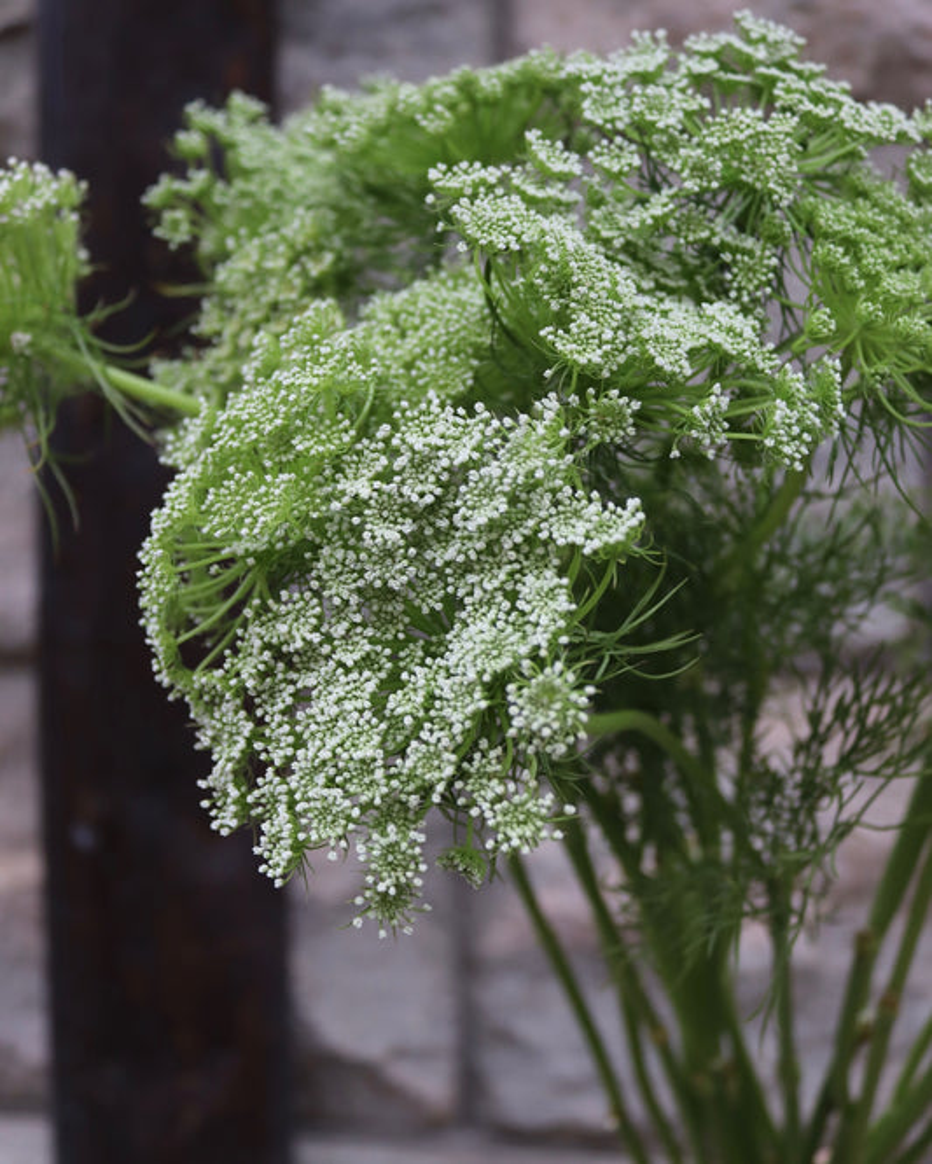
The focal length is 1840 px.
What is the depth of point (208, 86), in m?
0.575
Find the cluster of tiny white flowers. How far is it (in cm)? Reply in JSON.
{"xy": [385, 626], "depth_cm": 29.5}
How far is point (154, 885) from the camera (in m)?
0.588
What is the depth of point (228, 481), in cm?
30.2
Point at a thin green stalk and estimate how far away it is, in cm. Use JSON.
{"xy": [784, 1021], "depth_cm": 40.3}
